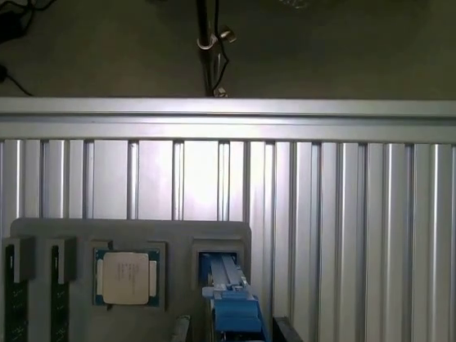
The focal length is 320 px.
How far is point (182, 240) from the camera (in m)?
0.273
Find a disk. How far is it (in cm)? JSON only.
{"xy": [232, 316], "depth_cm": 11.8}
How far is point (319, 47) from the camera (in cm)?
108.2
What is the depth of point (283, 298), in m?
0.276
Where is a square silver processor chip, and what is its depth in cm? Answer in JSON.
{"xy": [127, 276], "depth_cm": 26.0}
